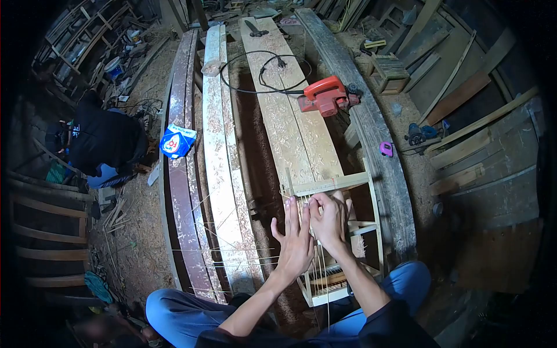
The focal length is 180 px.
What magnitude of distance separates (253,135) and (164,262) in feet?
3.930

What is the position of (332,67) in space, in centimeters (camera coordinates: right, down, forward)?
(27.6, -56.3, 76.4)

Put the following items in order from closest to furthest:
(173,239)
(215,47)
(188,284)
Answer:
(188,284) → (173,239) → (215,47)

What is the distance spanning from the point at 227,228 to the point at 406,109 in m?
1.681

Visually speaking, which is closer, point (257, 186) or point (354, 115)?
point (354, 115)

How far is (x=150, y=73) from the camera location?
1.574 meters

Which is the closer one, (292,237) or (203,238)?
(292,237)

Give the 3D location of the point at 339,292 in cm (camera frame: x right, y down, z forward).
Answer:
(15.1, 29.0, 35.8)

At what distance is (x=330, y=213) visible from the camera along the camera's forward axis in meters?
0.346

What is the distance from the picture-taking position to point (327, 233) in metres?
0.337

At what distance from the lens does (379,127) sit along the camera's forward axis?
675 mm

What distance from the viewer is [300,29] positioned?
98.0cm

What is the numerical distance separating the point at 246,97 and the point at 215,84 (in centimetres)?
43.4

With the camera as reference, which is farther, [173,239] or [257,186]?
[257,186]

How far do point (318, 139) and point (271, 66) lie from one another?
0.440 metres

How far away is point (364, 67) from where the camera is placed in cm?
134.3

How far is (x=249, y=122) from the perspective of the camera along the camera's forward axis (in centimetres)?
110.2

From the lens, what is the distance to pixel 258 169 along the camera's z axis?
1.021 m

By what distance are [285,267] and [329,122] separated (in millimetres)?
1141

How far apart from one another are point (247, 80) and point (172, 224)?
3.935 feet

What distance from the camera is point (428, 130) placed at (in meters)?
1.101

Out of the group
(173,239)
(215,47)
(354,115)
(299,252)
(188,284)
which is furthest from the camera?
(215,47)

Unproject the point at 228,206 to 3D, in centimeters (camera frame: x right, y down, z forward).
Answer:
(-18.1, 10.6, 61.2)
